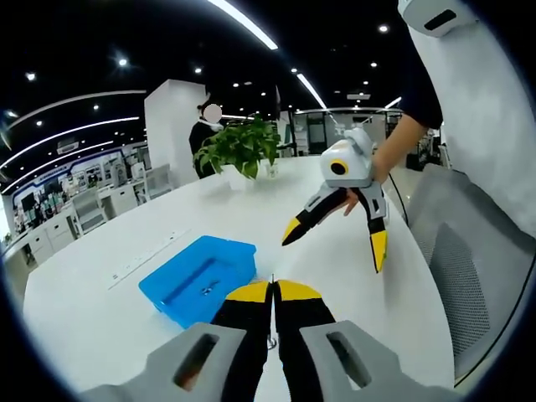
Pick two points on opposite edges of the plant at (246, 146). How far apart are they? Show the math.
Physical size ≈ 31.6 cm
Edge pixels: (215, 170), (273, 128)
Size in the image = √((273 - 215)² + (170 - 128)²) = 72 px
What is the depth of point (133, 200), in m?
1.982
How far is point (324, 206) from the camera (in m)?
0.279
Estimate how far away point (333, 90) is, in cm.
450.7
